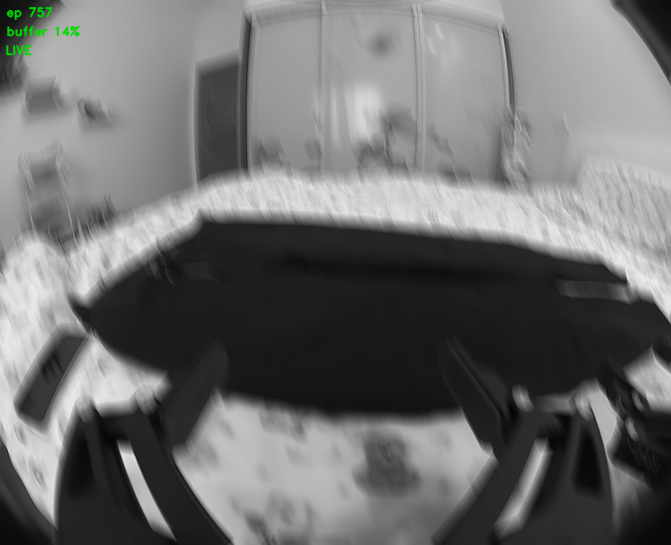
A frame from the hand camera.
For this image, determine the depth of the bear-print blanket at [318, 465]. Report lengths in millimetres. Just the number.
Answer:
107
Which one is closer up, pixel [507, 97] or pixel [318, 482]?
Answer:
pixel [318, 482]
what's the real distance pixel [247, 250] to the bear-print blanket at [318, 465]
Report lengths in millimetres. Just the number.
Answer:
317
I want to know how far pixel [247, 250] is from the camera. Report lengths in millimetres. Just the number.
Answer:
366
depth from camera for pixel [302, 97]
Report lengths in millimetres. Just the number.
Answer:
1858
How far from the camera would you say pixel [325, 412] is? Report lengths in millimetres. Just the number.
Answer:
142
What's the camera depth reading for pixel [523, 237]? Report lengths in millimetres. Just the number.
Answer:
468
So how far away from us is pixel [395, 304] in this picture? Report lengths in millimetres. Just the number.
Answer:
247
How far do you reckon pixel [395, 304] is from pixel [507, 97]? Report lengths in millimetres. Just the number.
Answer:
2533
